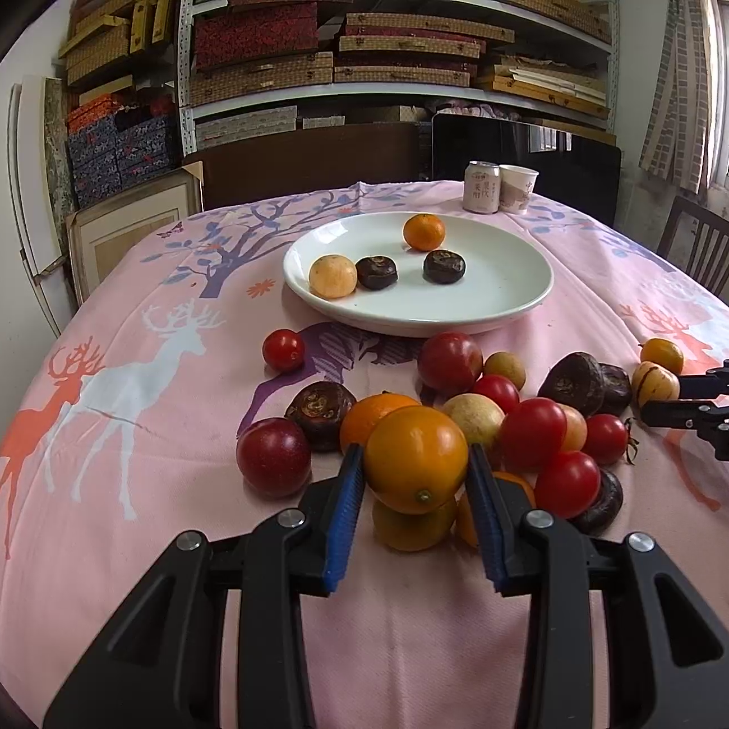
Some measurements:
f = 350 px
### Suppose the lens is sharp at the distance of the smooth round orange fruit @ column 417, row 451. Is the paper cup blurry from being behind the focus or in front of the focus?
behind the focus

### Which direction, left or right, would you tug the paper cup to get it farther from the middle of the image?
right

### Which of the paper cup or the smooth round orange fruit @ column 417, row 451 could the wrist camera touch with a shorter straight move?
the smooth round orange fruit

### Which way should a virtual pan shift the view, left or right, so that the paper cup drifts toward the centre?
right

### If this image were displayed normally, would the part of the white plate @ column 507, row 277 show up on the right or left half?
right

